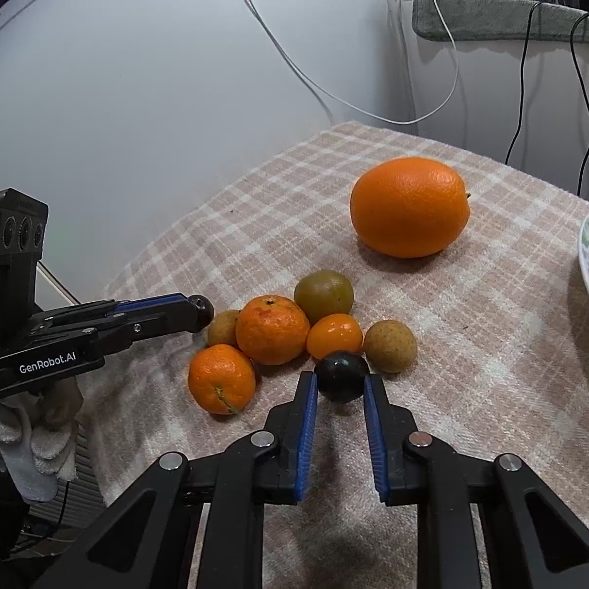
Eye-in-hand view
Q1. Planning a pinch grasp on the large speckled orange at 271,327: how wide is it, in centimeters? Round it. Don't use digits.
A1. Four centimetres

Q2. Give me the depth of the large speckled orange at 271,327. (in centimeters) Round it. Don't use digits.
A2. Fourteen centimetres

